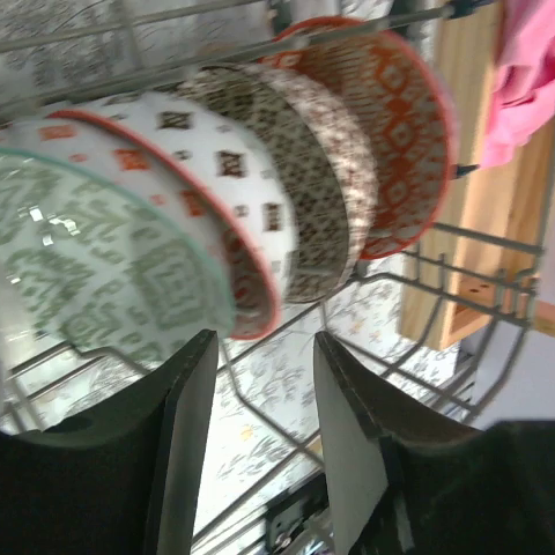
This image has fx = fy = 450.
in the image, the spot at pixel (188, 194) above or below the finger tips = above
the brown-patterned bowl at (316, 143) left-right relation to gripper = right
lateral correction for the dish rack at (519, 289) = right: 15.2 centimetres
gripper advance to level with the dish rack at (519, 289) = 8.8 centimetres
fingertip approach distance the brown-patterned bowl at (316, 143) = 6.0 centimetres
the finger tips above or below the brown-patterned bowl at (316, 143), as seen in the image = below
